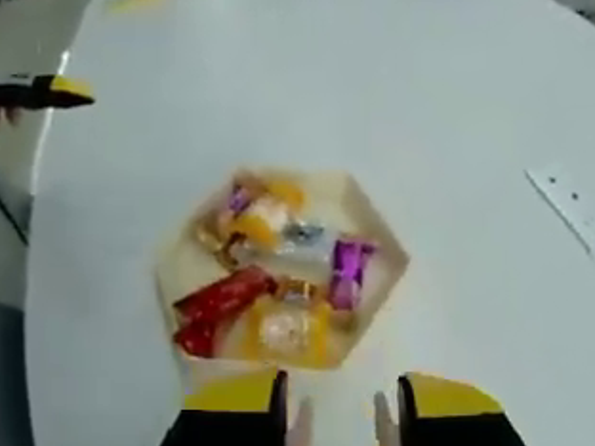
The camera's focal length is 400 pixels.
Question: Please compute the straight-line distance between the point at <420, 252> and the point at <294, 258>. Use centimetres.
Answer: ~12.0 centimetres

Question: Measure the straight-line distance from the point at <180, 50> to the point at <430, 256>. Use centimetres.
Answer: ~54.5 centimetres

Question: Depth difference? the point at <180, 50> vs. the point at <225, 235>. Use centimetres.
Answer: ~27.2 centimetres

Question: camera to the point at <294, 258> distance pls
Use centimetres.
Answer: ~35.1 centimetres

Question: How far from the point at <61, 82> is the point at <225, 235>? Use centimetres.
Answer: ~23.4 centimetres

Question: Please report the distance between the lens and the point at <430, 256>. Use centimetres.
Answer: ~36.6 centimetres

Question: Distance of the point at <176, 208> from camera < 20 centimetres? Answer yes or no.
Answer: no

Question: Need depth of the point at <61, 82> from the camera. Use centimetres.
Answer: ~34.6 centimetres

